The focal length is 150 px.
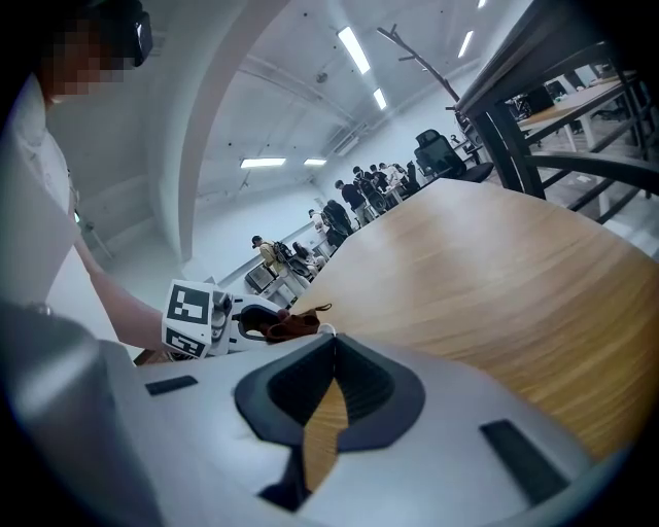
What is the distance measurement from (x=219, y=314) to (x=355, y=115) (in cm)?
580.7

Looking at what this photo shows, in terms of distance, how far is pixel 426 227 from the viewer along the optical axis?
1.261 feet

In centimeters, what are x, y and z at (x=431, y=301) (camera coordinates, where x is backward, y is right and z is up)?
(-18.9, 13.5, -5.7)

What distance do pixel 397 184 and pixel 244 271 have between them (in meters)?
4.286

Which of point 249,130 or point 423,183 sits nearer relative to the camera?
point 249,130

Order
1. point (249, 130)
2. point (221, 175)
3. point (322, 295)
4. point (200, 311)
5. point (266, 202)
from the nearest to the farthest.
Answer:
point (200, 311)
point (322, 295)
point (249, 130)
point (221, 175)
point (266, 202)

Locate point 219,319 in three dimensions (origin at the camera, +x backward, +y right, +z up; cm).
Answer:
(-18.3, -16.0, -8.4)

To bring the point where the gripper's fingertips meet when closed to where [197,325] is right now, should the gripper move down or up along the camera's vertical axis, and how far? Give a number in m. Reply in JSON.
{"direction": "down", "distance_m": 0.025}

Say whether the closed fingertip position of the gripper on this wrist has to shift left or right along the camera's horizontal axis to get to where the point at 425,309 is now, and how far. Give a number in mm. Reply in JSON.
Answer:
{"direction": "right", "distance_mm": 131}

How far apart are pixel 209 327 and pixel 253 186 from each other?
4.514 metres

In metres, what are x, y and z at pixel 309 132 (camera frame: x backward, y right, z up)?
(-3.390, -0.628, 3.352)

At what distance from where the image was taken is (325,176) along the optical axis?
17.494ft

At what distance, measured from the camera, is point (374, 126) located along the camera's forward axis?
13.066 feet

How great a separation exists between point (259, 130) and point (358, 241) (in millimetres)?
3271

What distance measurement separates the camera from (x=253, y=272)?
9.696ft

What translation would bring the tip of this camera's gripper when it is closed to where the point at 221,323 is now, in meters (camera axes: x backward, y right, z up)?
(-0.074, -0.148, -0.036)

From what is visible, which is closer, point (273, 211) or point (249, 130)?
point (249, 130)

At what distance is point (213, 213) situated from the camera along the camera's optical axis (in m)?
2.803

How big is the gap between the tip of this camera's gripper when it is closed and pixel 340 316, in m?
0.225

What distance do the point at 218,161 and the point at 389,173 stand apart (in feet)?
13.797

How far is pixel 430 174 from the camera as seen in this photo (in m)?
3.920

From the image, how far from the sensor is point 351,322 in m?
0.275

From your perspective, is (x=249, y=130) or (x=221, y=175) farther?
(x=221, y=175)

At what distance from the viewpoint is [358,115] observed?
3756mm

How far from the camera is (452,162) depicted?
53.22 inches

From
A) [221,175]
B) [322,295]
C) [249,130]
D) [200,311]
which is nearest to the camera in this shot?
[200,311]

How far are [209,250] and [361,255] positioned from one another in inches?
126.10
